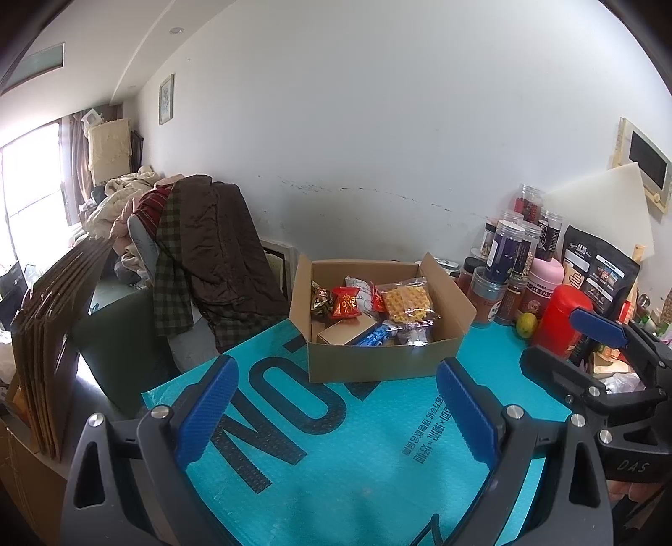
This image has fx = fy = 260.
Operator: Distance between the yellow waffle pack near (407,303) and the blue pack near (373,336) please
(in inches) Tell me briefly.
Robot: Straight line: 3.4 in.
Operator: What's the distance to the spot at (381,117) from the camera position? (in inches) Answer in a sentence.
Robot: It's about 24.4 in away.
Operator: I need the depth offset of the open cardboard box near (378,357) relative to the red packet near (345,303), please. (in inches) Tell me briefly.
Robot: About -4.2 in.
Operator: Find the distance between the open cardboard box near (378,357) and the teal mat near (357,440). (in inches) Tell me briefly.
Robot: Roughly 4.6 in in a straight line.
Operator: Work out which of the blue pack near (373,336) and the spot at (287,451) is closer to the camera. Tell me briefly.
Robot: The spot at (287,451), I think.
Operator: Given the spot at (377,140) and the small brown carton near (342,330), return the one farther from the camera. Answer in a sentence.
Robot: I think the spot at (377,140).
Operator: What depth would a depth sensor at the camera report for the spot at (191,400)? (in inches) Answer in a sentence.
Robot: I'd say 3.0 in.
